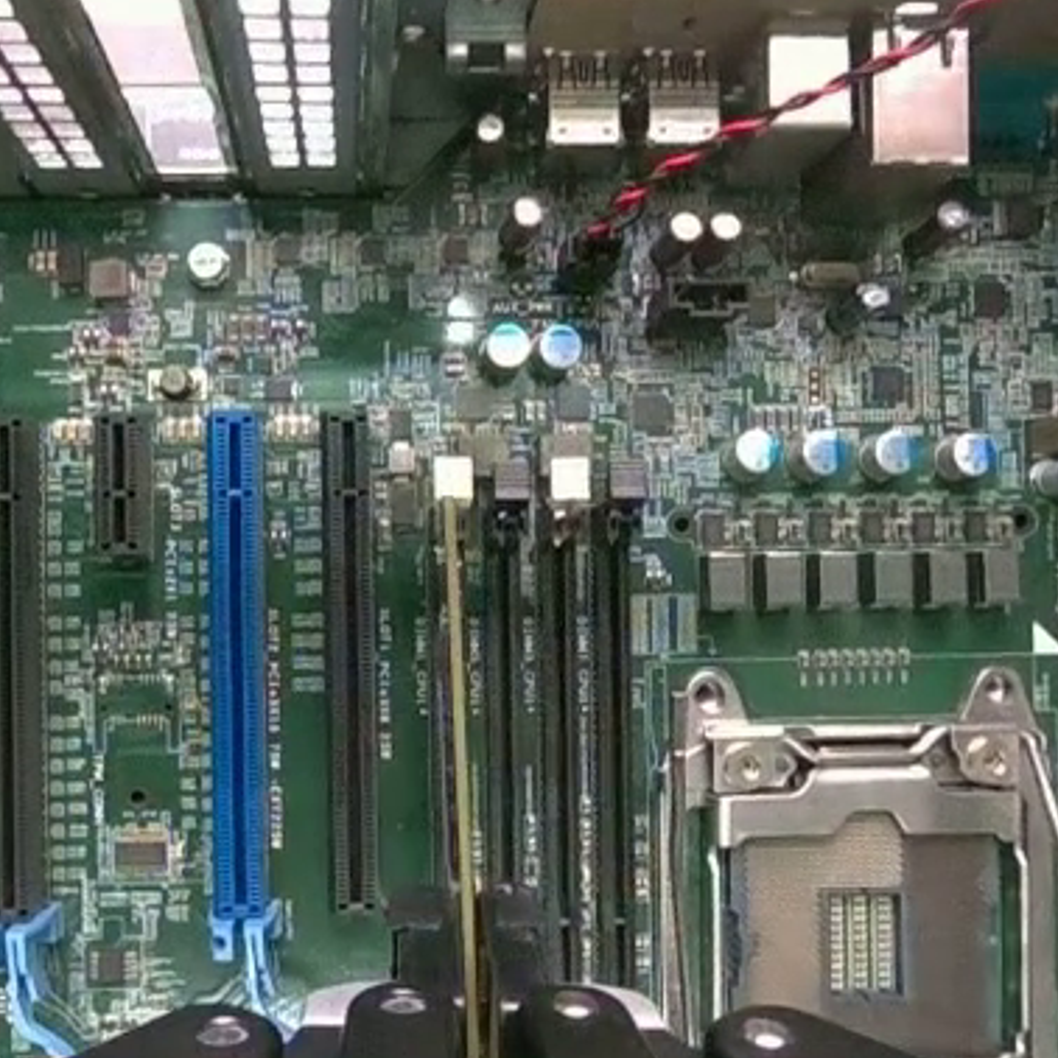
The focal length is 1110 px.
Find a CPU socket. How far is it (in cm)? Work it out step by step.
Position in the image: (860, 899)
Edge pixels: (706, 890), (1053, 884)
Span in the image = sqrt((1053 - 706)^2 + (890 - 884)^2) = 347 px
Physical span: about 6.9 cm
Distance from the camera = focal length * physical span / span in the image = 1110 * 6.9 / 347 = 22.1 cm
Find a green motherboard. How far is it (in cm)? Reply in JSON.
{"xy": [846, 452], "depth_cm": 21.2}
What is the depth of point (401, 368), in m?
0.210
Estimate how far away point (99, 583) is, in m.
0.207
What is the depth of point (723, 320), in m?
0.201
